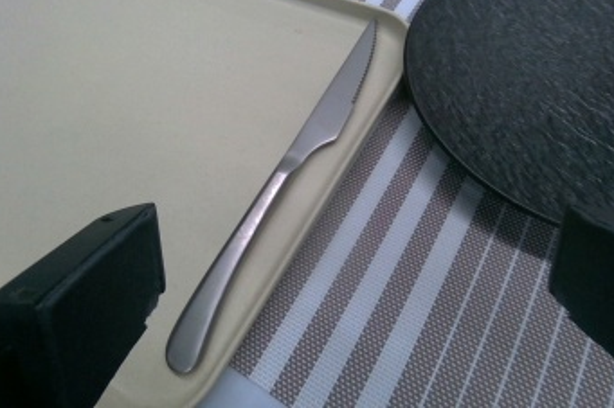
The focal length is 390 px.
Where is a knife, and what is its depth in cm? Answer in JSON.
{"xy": [285, 173], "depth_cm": 21.8}
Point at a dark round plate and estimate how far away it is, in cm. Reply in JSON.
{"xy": [559, 76], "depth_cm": 22.3}
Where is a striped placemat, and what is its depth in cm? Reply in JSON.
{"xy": [388, 292], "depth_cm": 18.6}
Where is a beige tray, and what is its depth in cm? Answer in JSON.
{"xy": [72, 112], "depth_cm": 25.5}
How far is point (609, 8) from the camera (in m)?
0.24
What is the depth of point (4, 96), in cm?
26.7
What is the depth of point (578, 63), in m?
0.23
